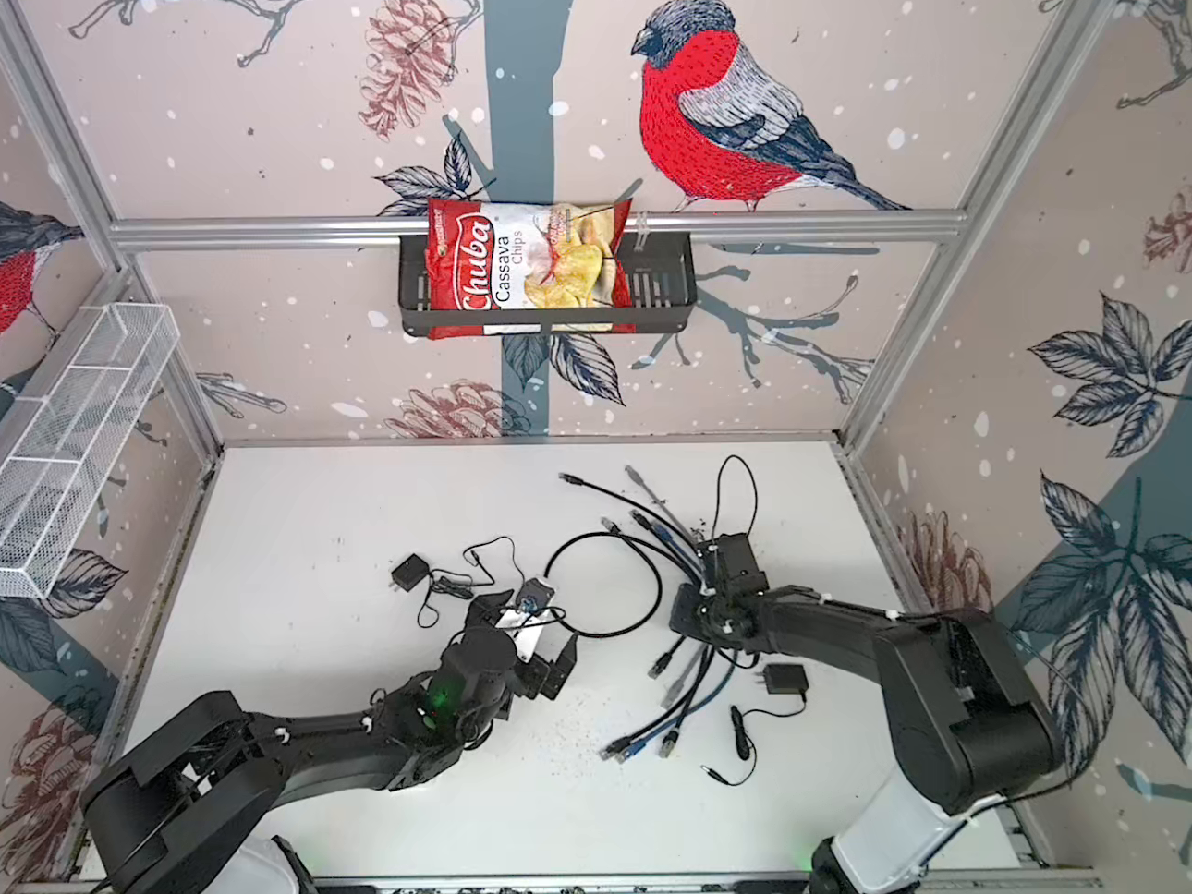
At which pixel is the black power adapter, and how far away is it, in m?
(409, 572), 1.042 m
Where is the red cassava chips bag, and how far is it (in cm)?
(481, 254), 90.9 cm
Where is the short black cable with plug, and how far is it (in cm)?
(744, 744), 86.5 cm
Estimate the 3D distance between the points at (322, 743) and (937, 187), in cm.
106.2
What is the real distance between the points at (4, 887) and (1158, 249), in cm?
141.4
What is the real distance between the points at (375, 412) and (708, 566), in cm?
69.8
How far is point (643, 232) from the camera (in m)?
0.933
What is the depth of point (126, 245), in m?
0.959
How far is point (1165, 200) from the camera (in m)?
0.675
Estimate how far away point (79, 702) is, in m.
0.901
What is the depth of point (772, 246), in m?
1.024
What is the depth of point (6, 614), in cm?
77.9
